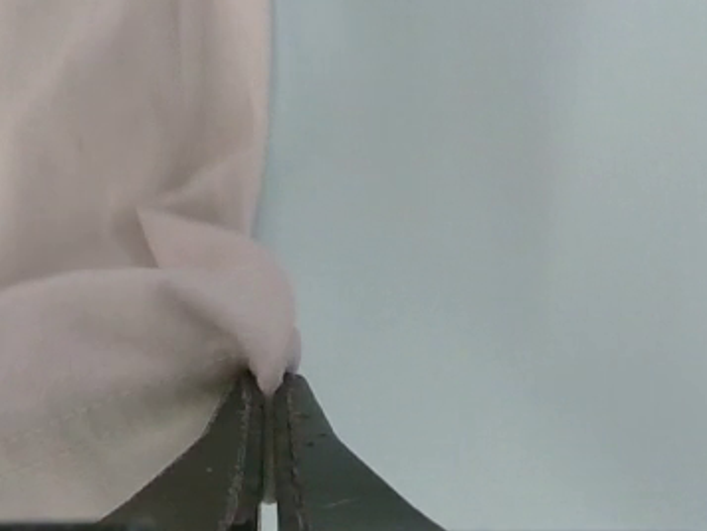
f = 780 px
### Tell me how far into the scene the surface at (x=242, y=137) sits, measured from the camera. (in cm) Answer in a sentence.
Relative to the camera, the surface at (x=242, y=137) sits at a depth of 21.6cm.

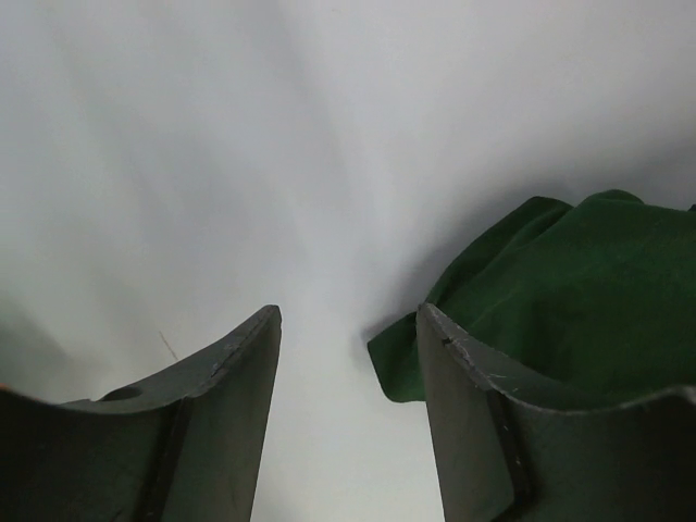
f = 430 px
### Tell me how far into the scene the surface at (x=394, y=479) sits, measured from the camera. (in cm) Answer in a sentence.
Relative to the camera, the surface at (x=394, y=479) sits at a depth of 28.5cm.

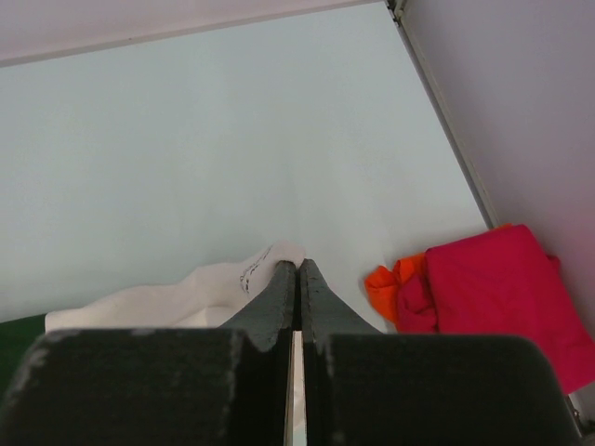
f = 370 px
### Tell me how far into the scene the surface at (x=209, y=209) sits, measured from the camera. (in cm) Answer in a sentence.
Relative to the camera, the surface at (x=209, y=209) sits at a depth of 48.7cm.

